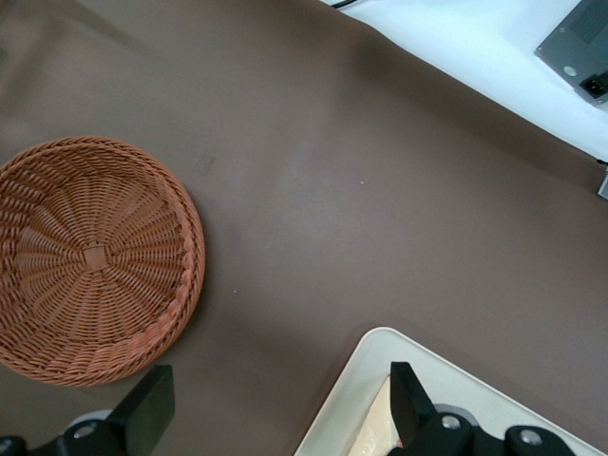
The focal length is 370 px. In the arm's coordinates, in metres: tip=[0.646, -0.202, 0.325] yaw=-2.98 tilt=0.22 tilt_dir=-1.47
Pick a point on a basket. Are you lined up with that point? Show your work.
Basket: pixel (90, 256)
Going straight down, the gripper lands at: (294, 285)
Offset right in the image ≈ -0.263 m
Offset up in the image ≈ 0.042 m
Image right, in the arm's axes = (cos(yaw), sin(yaw)) = (cos(-2.98), sin(-2.98)) = (-0.987, -0.161)
Image up, in the arm's axes = (-sin(yaw), cos(yaw)) = (0.161, -0.987)
Move = offset right · image right + offset up · image up = -0.263 · (-0.987, -0.161) + 0.042 · (0.161, -0.987) = (0.266, 0.001) m
Target = tip + move = (0.646, -0.202) + (0.266, 0.001) = (0.912, -0.201) m
Length of the move = √(0.266² + 0.001²) = 0.266 m
Lined up (within 0.02 m)? 0.266 ≥ 0.02, so no
